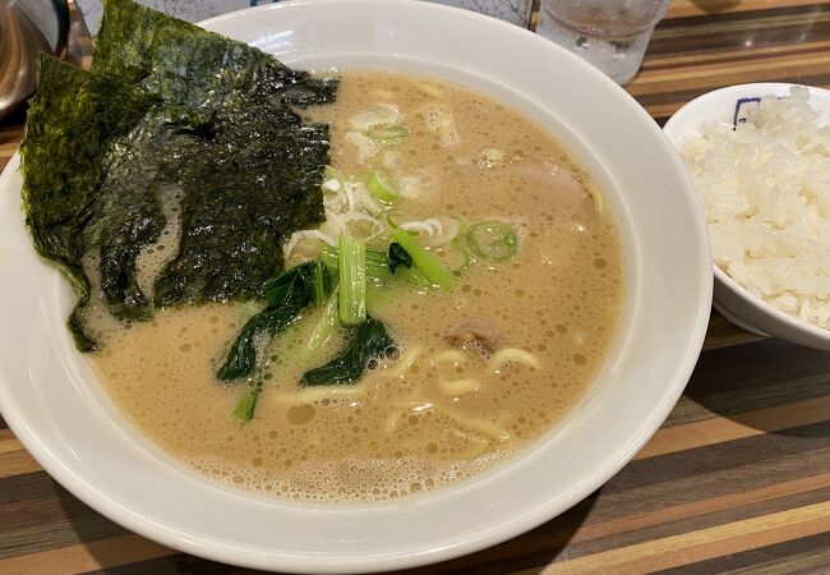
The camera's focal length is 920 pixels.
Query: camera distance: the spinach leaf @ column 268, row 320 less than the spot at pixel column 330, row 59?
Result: yes
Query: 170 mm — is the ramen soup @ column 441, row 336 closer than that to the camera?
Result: no
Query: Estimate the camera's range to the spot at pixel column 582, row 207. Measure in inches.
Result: Maybe 13.3 in.
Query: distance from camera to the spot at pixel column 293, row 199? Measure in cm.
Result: The spot at pixel column 293, row 199 sits about 33.4 cm away.
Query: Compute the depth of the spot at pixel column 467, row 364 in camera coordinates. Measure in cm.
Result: Maybe 29.6 cm.
